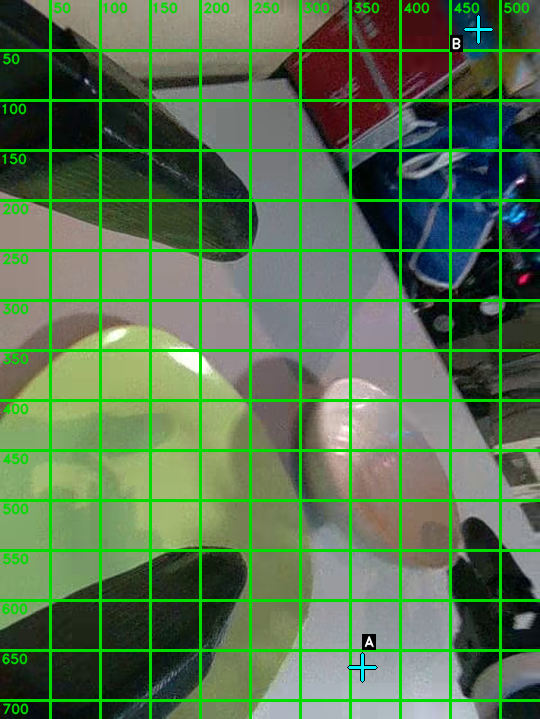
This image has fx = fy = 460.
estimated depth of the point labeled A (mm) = 352
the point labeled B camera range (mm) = 630
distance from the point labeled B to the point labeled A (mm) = 777
